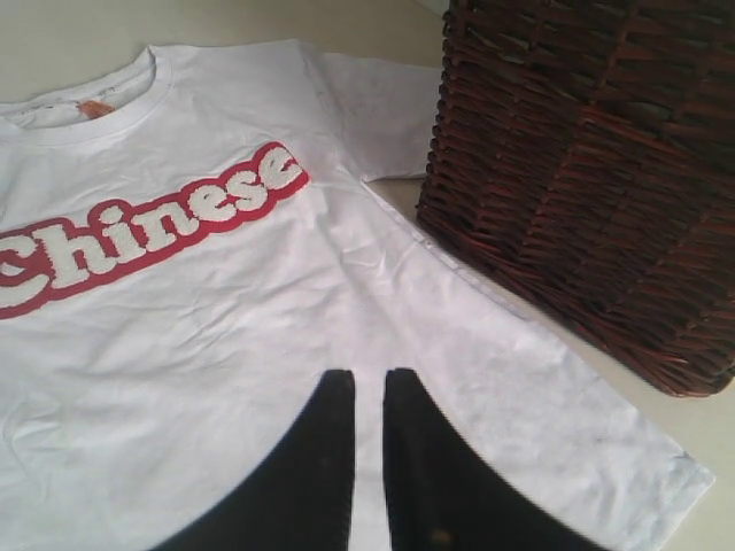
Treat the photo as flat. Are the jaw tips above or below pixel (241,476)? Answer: In the photo, the jaw tips are above pixel (241,476).
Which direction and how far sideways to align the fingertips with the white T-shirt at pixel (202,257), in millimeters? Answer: About 138 millimeters left, I think.
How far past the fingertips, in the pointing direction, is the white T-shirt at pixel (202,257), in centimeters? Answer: Roughly 35.8 centimeters.
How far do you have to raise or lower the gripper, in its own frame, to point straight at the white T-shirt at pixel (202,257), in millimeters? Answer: You'd move 100 millimeters down.
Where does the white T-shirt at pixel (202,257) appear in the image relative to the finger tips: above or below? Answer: In the image, the white T-shirt at pixel (202,257) is above the finger tips.
